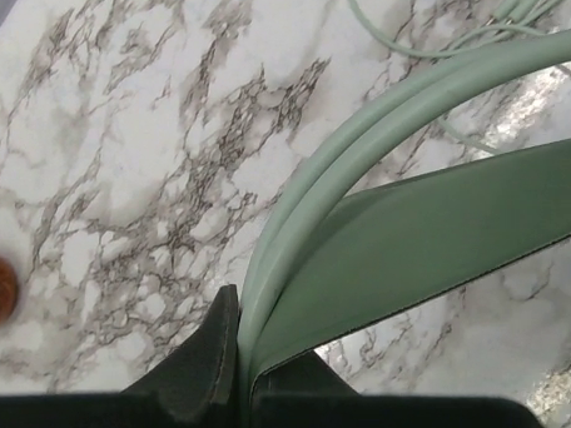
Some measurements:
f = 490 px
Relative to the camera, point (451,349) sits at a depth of 0.346 m.
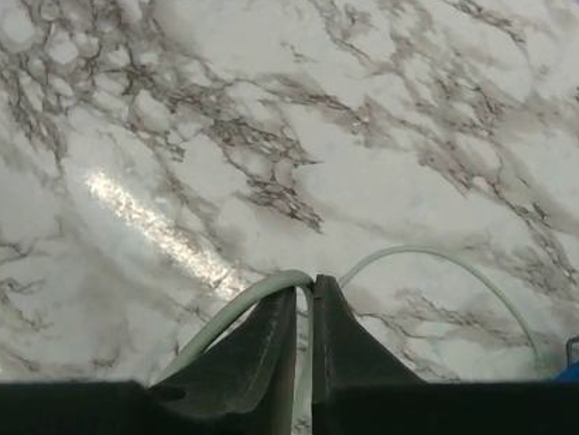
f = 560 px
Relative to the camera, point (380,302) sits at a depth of 0.414 m.
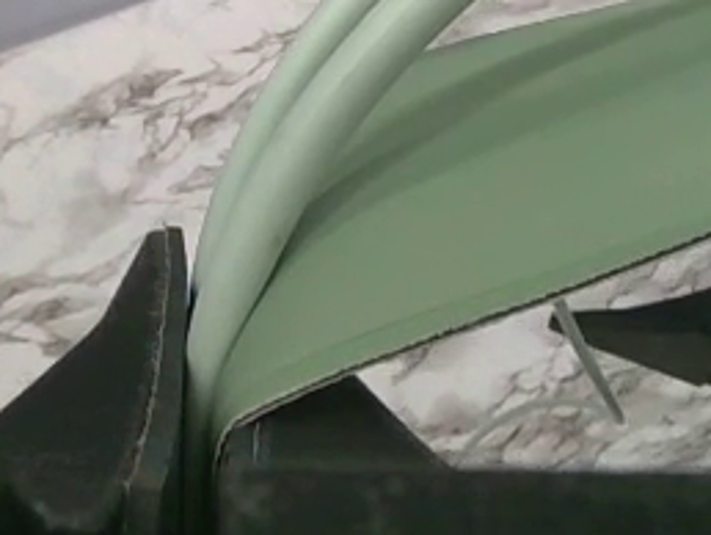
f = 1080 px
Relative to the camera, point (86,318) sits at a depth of 0.674 m.
